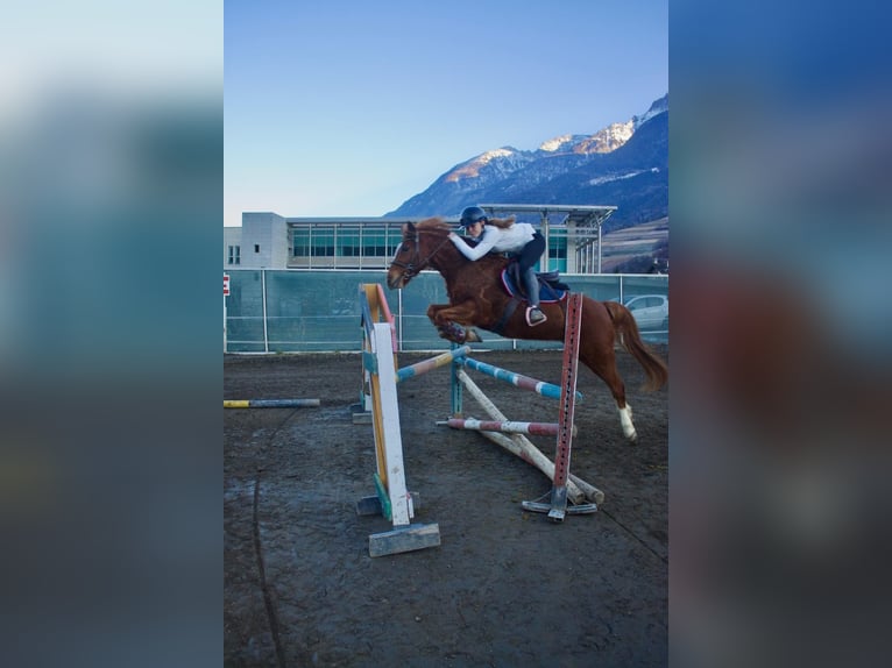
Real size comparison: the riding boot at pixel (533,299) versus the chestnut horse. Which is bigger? the chestnut horse
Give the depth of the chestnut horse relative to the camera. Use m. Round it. 5.0 m
